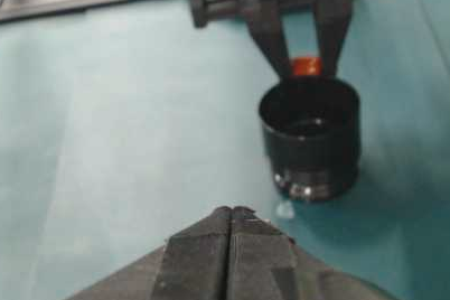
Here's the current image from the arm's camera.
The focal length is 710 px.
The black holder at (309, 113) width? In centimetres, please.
About 6.4 cm.

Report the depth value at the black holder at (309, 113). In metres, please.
About 0.508 m.

